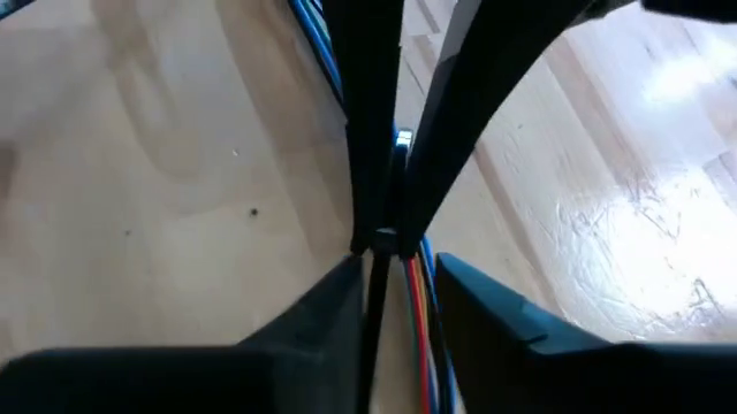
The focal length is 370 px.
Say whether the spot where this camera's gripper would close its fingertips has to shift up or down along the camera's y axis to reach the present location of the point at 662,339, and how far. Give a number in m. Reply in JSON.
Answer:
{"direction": "down", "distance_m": 0.047}

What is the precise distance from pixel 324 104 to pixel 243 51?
1.55 inches

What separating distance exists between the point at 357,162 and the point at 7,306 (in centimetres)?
10.5

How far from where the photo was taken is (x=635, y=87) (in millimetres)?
248

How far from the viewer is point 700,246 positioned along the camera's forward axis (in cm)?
21.7

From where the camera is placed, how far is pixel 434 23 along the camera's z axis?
199 millimetres

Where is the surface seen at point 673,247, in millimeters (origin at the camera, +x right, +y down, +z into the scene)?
(172, 23, 208)

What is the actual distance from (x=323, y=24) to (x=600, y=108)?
17.5 centimetres

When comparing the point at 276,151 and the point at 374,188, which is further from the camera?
the point at 276,151

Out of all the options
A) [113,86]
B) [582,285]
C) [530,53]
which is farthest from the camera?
[582,285]

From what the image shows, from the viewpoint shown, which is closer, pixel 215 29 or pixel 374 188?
pixel 374 188

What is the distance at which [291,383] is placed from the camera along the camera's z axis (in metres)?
0.035

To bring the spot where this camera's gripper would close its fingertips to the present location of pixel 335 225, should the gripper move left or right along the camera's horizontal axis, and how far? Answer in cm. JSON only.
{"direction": "left", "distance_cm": 2.3}

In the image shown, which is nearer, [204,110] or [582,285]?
[204,110]

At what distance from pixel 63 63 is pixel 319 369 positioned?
0.147 metres

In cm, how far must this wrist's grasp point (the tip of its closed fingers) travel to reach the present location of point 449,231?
5.7

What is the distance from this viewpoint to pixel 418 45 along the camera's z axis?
19.0 cm

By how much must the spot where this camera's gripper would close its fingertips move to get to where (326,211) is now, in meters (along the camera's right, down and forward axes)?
(-0.027, -0.017, 0.035)

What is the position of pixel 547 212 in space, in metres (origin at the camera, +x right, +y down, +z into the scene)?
(0.088, 0.002, 0.184)

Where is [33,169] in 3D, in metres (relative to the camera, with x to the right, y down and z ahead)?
(-0.104, -0.012, 0.115)

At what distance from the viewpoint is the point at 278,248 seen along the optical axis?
0.133 metres

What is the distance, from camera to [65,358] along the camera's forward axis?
0.108 ft

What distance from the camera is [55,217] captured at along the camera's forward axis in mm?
113

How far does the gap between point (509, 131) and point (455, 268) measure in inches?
4.94

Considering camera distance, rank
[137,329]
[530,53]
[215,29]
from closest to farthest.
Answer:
[530,53] → [137,329] → [215,29]

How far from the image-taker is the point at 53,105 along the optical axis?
0.123 metres
